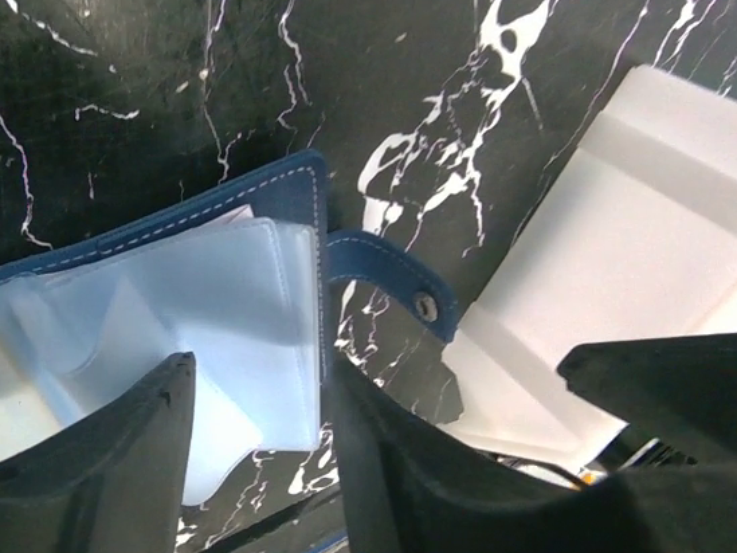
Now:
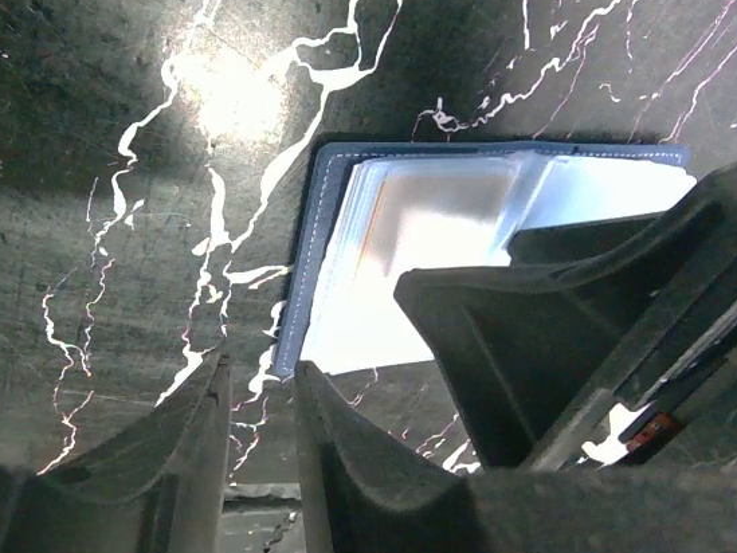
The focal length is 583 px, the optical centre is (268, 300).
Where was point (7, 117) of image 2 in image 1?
out of view
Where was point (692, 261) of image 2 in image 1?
moved
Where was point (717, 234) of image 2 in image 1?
moved
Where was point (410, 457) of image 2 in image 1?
on the gripper
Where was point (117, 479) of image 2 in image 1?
on the gripper
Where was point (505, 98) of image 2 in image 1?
out of view
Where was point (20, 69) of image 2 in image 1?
out of view
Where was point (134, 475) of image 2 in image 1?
on the gripper
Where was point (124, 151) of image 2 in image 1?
out of view
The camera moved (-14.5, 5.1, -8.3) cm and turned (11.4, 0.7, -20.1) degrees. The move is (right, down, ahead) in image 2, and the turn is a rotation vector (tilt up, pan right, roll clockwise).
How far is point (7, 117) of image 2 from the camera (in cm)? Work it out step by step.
Match in image 1: out of view, so can't triangulate
Depth by eye ≈ 15.0 cm
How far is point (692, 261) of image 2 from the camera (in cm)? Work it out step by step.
Match in image 1: it moved, so can't triangulate
Depth by eye ≈ 10.2 cm
